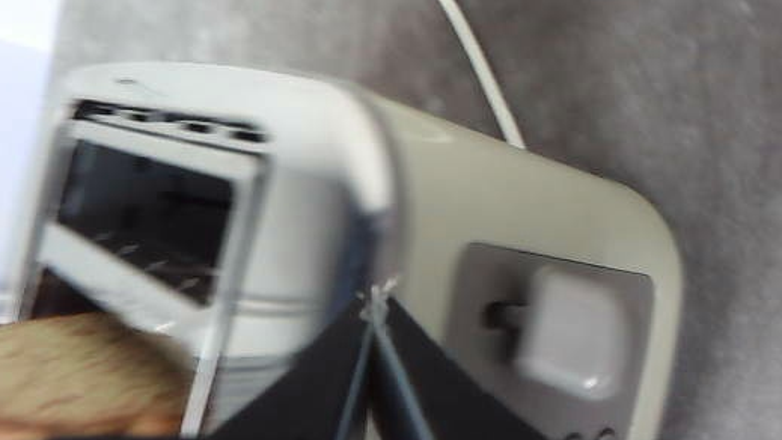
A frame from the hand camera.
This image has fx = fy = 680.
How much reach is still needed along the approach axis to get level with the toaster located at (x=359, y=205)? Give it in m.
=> about 0.025m
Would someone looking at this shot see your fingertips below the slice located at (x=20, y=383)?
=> no
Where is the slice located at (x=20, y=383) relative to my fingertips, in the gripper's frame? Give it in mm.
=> left 108mm, down 58mm, forward 52mm
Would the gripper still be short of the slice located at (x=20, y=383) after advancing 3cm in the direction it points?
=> yes
